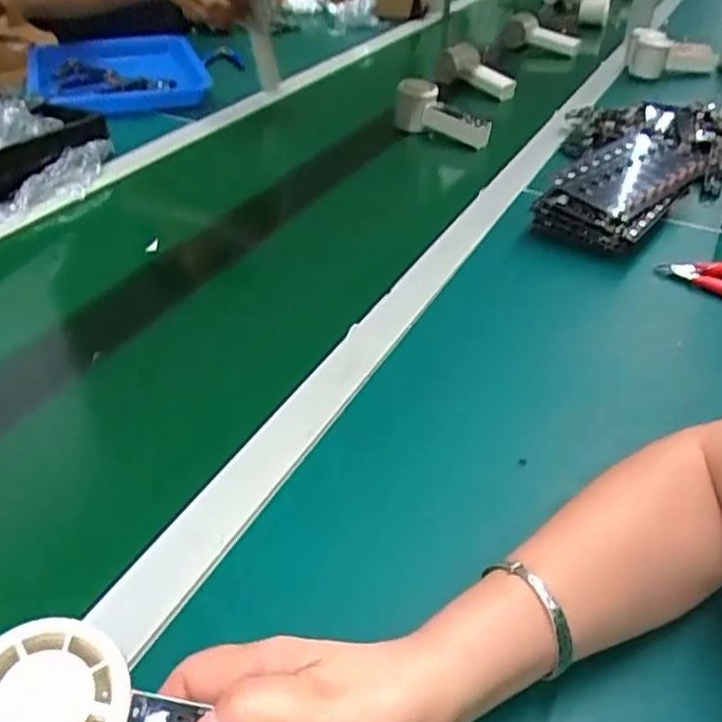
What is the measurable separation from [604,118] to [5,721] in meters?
0.942

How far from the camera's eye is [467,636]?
29.9 cm

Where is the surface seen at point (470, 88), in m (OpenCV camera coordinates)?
(0.188, -0.470, 1.161)

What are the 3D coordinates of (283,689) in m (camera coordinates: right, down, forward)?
(-0.030, 0.128, 0.264)

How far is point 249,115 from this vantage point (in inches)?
47.17

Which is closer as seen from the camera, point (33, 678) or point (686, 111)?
point (33, 678)

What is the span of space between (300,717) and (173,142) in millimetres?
1332

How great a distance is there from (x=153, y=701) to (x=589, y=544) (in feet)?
0.695

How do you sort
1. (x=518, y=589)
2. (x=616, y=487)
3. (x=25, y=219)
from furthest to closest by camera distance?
(x=25, y=219), (x=616, y=487), (x=518, y=589)

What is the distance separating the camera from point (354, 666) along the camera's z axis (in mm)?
272

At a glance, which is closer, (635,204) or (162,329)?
(635,204)

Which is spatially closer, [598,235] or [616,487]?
[616,487]

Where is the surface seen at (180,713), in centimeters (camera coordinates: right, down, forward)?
(-7.2, 14.1, 27.1)

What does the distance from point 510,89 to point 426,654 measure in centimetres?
106.3

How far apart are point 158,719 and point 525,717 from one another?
178mm

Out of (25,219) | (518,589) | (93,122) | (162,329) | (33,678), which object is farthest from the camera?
(162,329)

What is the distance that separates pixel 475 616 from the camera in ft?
1.014

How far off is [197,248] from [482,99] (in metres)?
0.586

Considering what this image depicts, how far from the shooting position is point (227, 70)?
1294mm

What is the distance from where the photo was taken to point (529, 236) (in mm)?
703

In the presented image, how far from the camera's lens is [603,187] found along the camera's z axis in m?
0.713

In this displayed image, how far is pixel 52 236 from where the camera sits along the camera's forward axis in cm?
82.1

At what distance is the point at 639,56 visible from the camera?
1296 mm
